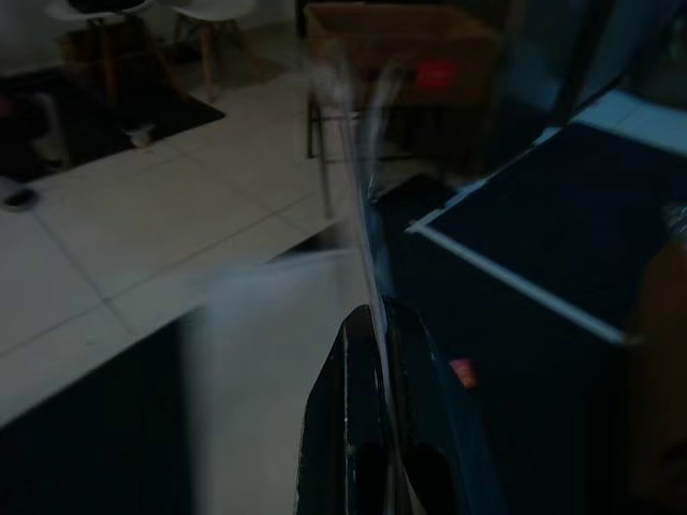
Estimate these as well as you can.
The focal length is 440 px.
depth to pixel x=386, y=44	0.960 m
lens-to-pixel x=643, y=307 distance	0.967 m
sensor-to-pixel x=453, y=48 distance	0.991 m
